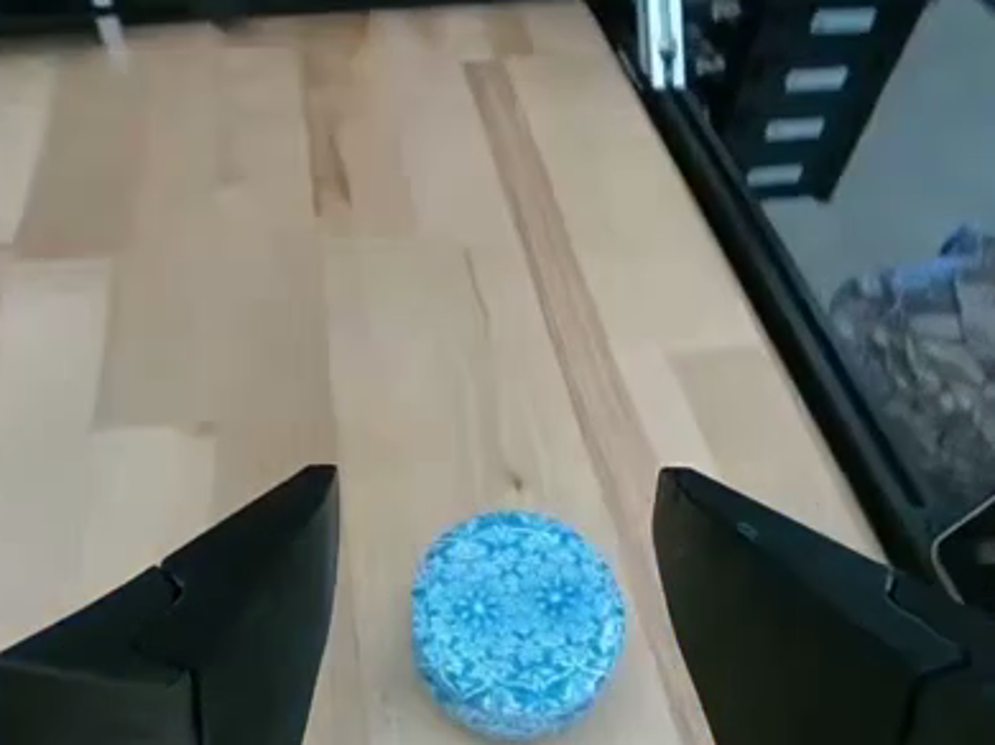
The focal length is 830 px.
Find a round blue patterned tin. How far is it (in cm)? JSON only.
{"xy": [516, 595], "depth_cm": 24.2}
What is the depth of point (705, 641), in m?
0.090
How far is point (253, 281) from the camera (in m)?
0.374
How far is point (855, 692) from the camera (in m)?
0.065
